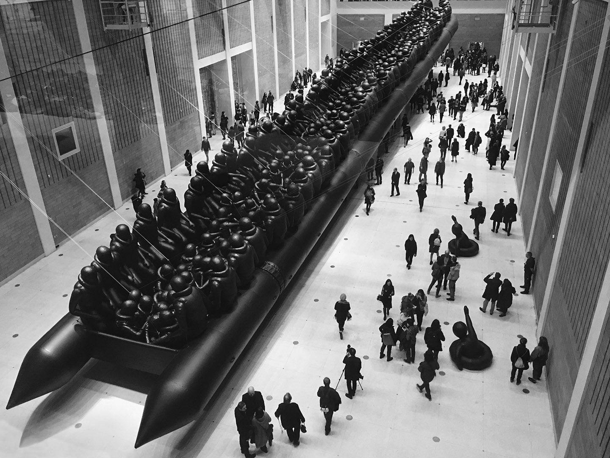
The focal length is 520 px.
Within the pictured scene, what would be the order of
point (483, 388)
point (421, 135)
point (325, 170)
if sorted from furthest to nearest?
point (421, 135), point (325, 170), point (483, 388)

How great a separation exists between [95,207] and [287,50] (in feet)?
60.4

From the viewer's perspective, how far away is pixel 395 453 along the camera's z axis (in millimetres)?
7250

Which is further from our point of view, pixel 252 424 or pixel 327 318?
pixel 327 318

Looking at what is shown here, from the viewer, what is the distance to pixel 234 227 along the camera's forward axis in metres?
9.74

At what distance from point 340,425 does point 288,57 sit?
25002 millimetres

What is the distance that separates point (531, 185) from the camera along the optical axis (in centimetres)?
1255

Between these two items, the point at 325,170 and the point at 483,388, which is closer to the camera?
the point at 483,388

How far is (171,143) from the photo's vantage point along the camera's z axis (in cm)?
1720

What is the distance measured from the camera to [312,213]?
11.7 m

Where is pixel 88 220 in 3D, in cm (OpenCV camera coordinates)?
(-509, -20, 1229)

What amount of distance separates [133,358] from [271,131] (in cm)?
675

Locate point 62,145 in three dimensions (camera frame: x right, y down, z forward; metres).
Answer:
(-5.38, -1.85, 11.61)

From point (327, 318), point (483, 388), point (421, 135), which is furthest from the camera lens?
point (421, 135)

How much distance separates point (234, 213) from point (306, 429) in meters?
4.39

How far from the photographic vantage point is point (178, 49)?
17.6 m

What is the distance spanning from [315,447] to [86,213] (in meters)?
8.59

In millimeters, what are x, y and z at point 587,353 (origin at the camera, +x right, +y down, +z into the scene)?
(3312, 1458, 6129)

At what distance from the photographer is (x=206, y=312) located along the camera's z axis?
318 inches

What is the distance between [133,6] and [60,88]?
5.77 metres

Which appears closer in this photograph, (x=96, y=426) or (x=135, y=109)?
(x=96, y=426)

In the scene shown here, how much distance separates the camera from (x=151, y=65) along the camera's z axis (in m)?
15.9

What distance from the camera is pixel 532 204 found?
12148mm
